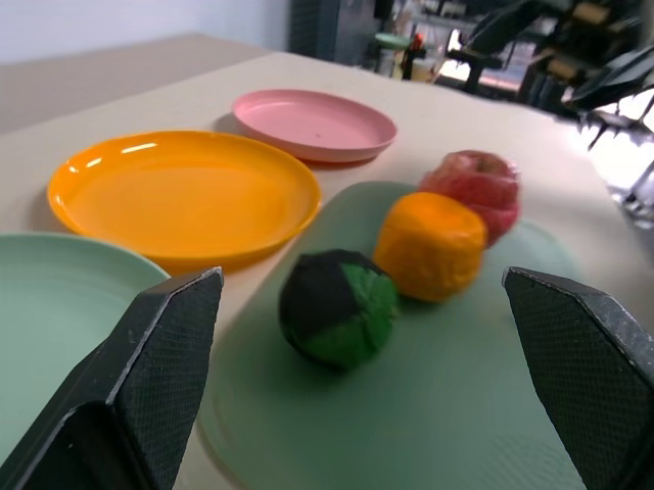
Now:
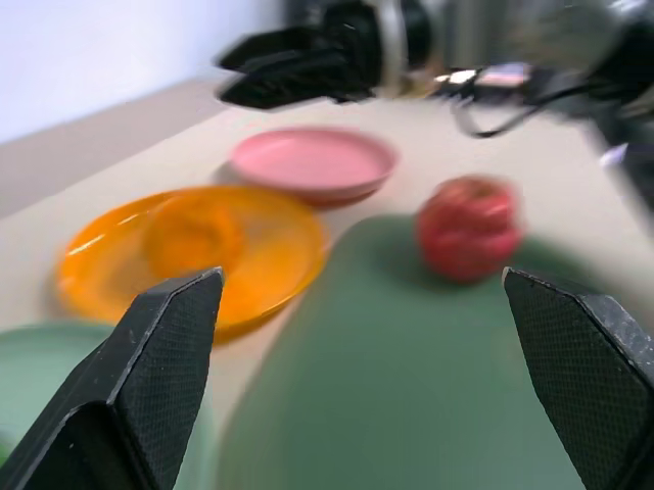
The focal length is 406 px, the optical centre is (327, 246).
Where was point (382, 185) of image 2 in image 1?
[380, 155]
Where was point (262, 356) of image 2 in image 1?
[253, 292]
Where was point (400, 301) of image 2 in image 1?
hidden
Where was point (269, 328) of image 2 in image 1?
[262, 268]
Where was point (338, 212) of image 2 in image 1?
[336, 173]
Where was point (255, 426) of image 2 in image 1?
[245, 353]
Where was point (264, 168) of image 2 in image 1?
[263, 124]
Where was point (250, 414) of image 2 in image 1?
[240, 343]
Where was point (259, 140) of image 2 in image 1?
[260, 96]
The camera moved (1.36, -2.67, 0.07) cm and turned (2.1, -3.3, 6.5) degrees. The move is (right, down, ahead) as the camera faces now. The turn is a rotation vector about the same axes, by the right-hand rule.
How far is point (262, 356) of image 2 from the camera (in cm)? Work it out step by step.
In image 1: (253, 292)
Lens distortion: small
Corrected for the turn = (253, 292) rotated by (-2.1, 3.3, -6.5) degrees = (283, 313)
Shift in y = 313 - 356 = -43 px
Pixels from centre = 313 - 246 = 67 px
Depth = (focal length * move down - pixels from centre * move ahead) / shift = (406 * (-2.67) - 67 * 0.07) / (-43) = (-1084.02 - 4.69) / (-43) = -1088.71 / (-43) = 25.3 cm
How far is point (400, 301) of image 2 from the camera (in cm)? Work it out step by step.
In image 1: hidden, so can't triangulate
Depth ≈ 29.3 cm
